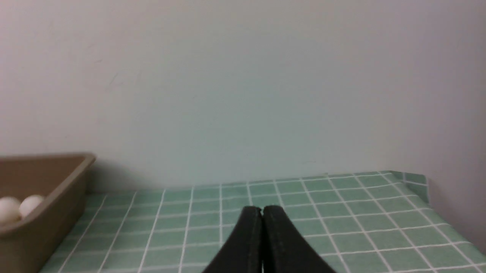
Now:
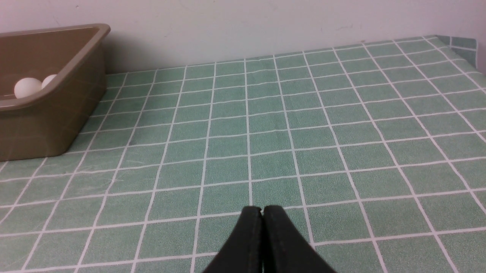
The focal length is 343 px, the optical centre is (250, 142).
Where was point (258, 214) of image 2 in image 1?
on the gripper
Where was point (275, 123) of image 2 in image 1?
hidden
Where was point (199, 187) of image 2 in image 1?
out of view
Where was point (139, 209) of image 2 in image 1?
out of view
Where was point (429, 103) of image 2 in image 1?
[388, 238]
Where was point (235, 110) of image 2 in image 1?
[209, 236]
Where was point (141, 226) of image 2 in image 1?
out of view
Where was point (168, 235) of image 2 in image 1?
out of view
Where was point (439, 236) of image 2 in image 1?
out of view
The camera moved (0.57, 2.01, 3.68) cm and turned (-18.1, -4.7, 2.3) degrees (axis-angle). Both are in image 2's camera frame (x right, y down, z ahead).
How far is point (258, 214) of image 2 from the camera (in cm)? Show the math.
In image 1: it moves with the camera, so can't triangulate
Depth by eye ≈ 10.7 cm
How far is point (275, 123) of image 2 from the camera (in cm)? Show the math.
In image 1: hidden, so can't triangulate
Depth by eye ≈ 41.7 cm
